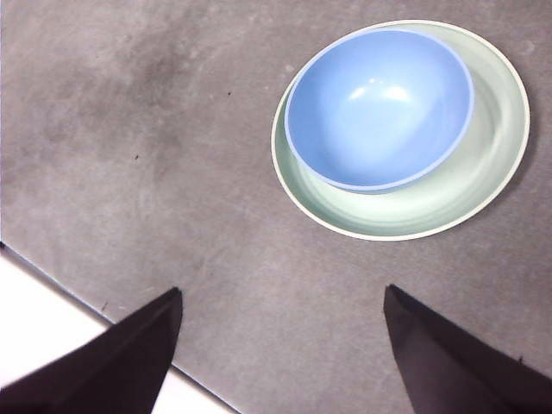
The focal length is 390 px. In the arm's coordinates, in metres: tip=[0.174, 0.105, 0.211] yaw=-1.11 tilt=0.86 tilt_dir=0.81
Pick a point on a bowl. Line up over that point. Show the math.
Bowl: at (379, 107)
Spot straight below the gripper: (376, 346)
Error right in the picture: about 0.022 m
Error up in the picture: about 0.204 m
Picture right, in the arm's axes = (cos(yaw), sin(yaw)) = (cos(-1.11), sin(-1.11)) = (0.445, -0.896)
Picture up, in the arm's axes = (-sin(yaw), cos(yaw)) = (0.896, 0.445)
Move = error right * picture right + error up * picture up = 0.022 * (0.445, -0.896) + 0.204 * (0.896, 0.445) = (0.193, 0.071) m
Target = tip + move = (0.174, 0.105) + (0.193, 0.071) = (0.367, 0.176) m
Length of the move = sqrt(0.193^2 + 0.071^2) = 0.206 m
Already lined up (within 0.02 m)? 0.206 >= 0.02, so no
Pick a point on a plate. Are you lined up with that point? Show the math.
Plate: at (483, 172)
Spot straight below the gripper: (376, 346)
Error right in the picture: about 0.092 m
Error up in the picture: about 0.123 m
Picture right, in the arm's axes = (cos(yaw), sin(yaw)) = (cos(-1.11), sin(-1.11)) = (0.445, -0.896)
Picture up, in the arm's axes = (-sin(yaw), cos(yaw)) = (0.896, 0.445)
Move = error right * picture right + error up * picture up = 0.092 * (0.445, -0.896) + 0.123 * (0.896, 0.445) = (0.151, -0.028) m
Target = tip + move = (0.174, 0.105) + (0.151, -0.028) = (0.325, 0.077) m
Length of the move = sqrt(0.151^2 + (-0.028)^2) = 0.154 m
Lined up (within 0.02 m)? 0.154 >= 0.02, so no
